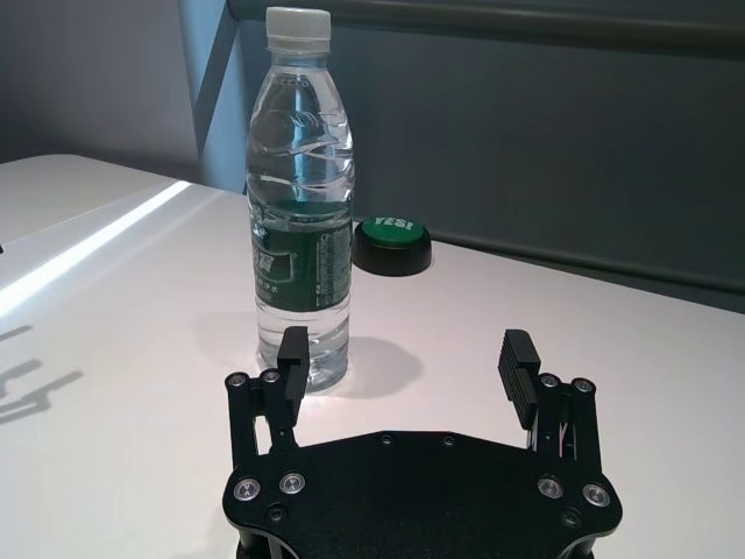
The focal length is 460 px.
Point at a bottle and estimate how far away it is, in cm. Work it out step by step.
Position in the image: (300, 220)
Edges: (248, 200), (352, 200)
Apparent span = 352 - 248 = 104 px
Physical span ≈ 5.7 cm
Distance = focal length · physical span / apparent span = 460 · 5.7 / 104 = 25.2 cm
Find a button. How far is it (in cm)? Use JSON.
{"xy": [394, 242], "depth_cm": 45.0}
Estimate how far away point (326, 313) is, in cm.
28.5
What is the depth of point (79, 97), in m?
0.719
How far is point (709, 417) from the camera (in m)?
0.318
